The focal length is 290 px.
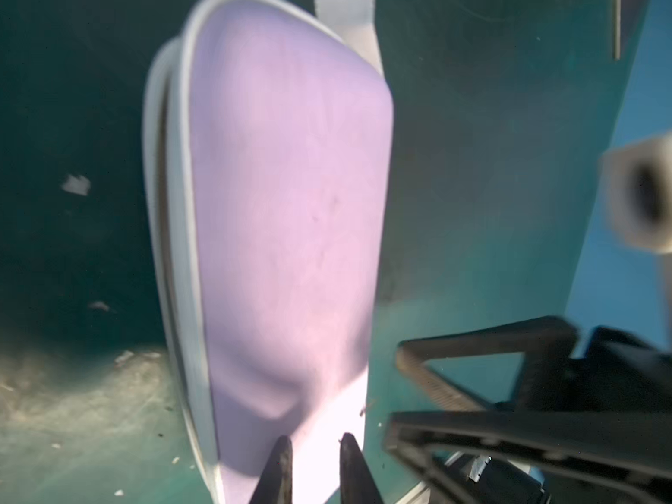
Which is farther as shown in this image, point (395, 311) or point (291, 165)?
point (395, 311)

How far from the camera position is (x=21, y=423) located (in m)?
0.087

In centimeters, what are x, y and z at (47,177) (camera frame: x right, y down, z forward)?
(-8.7, -2.1, 8.3)

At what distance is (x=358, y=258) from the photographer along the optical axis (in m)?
0.112

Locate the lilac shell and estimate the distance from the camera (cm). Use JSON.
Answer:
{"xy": [287, 196], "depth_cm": 8.2}

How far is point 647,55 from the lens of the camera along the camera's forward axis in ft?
1.459

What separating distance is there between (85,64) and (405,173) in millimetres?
154

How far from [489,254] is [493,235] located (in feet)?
0.055

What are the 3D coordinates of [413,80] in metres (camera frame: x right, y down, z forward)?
(0.043, -0.090, 0.173)

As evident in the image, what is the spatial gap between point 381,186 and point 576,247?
50.1 cm

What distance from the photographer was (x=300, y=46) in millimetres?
75

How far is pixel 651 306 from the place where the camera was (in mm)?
467

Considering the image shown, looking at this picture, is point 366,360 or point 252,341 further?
point 366,360

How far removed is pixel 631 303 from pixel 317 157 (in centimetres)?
61.6

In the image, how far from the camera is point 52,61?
0.080 m

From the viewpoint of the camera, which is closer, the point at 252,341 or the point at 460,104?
the point at 252,341

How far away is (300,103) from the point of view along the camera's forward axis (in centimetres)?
7.8

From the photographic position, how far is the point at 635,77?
451 mm
